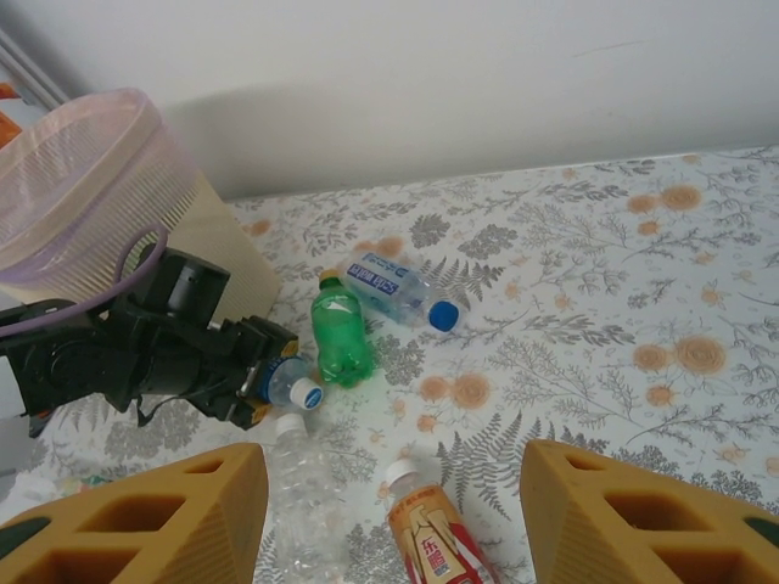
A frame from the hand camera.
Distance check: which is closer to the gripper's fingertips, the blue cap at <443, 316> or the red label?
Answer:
red label
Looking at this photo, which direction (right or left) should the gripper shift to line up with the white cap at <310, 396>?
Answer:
left
